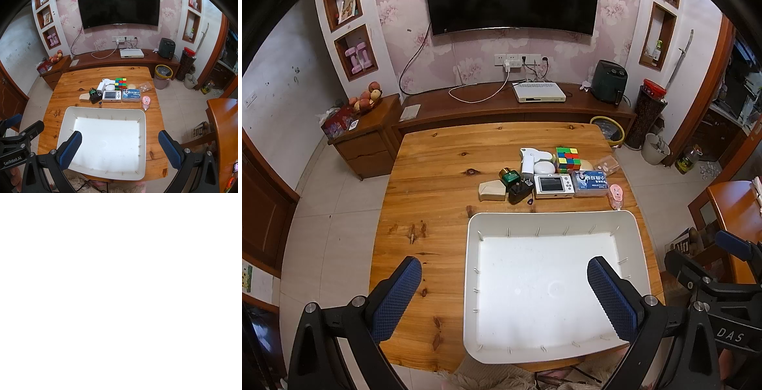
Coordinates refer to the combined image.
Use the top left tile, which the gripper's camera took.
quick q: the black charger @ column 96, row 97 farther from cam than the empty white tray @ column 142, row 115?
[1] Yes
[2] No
[1] Yes

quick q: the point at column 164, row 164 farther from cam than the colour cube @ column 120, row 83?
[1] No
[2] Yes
[1] No

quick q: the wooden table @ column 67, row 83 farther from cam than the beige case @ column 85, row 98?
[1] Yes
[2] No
[1] Yes

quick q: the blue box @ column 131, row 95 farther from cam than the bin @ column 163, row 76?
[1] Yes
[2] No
[2] No

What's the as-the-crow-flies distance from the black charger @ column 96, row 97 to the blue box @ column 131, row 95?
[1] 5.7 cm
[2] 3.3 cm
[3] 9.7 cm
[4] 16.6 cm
[4] 16.6 cm

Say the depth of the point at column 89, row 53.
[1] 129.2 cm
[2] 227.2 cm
[1] 129.2 cm

